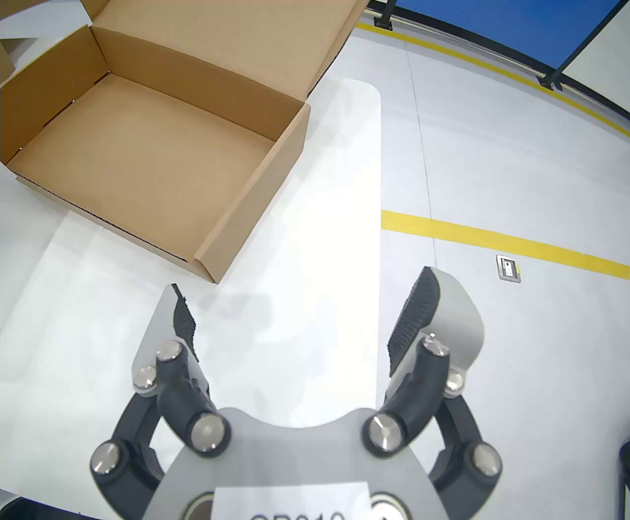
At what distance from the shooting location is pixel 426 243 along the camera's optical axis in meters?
0.94

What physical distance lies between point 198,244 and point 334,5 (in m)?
0.31

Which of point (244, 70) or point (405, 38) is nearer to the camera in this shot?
point (244, 70)

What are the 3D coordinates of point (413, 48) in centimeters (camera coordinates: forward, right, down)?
(147.3, 73.2, -141.7)

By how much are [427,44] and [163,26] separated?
2046 millimetres

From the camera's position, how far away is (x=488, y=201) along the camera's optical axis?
1.04m

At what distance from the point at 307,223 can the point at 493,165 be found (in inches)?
53.20

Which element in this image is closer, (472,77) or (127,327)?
(127,327)

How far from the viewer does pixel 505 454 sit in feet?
2.41

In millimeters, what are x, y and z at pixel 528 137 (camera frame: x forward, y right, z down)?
(1252, 1301, -700)

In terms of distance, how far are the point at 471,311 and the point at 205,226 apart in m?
0.25

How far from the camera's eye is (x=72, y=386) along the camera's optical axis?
0.630 ft

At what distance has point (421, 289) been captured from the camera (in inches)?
3.69

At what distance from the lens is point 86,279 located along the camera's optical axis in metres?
0.22

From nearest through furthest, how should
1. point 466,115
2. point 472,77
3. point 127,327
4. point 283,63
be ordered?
point 127,327 < point 283,63 < point 466,115 < point 472,77

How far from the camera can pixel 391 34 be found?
1.50 m

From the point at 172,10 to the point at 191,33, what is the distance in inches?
1.85

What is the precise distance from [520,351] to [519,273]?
308 millimetres

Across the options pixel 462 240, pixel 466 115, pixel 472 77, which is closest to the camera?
pixel 462 240

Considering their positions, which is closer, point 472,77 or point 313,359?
point 313,359

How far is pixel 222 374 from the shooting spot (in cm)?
21.2

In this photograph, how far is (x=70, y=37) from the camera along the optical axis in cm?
23.4

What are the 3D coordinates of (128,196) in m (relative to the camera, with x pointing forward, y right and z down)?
(0.256, -0.198, -0.068)
